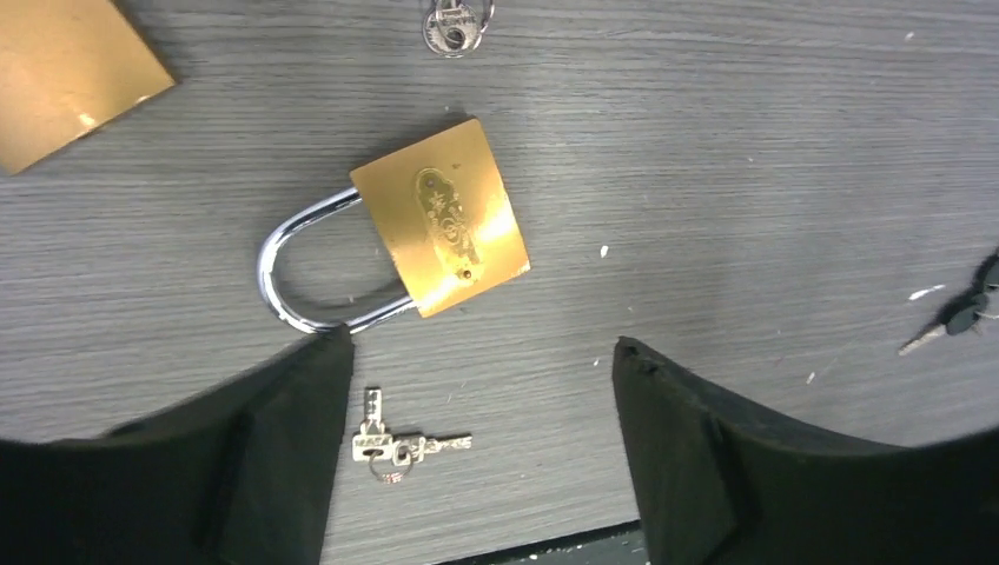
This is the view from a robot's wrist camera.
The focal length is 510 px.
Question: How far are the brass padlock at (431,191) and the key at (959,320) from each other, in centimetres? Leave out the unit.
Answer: 35.8

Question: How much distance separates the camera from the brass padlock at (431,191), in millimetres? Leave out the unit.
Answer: 185

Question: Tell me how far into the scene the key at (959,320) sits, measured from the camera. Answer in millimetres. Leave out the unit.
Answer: 327

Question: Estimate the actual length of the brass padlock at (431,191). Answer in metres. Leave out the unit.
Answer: 0.100

